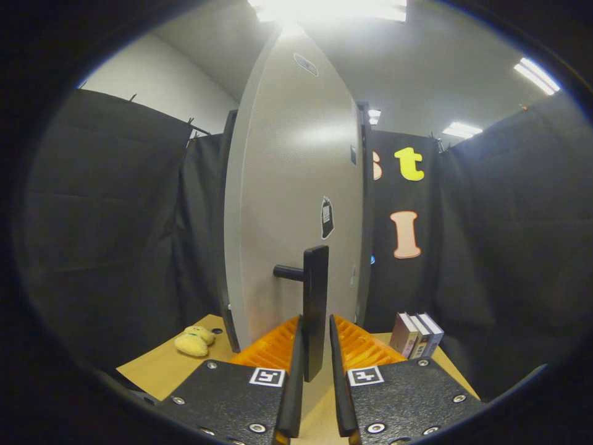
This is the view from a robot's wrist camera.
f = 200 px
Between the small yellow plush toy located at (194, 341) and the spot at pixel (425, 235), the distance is 140.4cm.
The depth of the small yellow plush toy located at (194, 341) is 57.3cm.
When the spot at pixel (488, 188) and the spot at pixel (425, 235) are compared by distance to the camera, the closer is the spot at pixel (488, 188).
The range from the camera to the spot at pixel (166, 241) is 111.5cm.
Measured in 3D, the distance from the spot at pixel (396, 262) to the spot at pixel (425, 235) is 29.0cm.
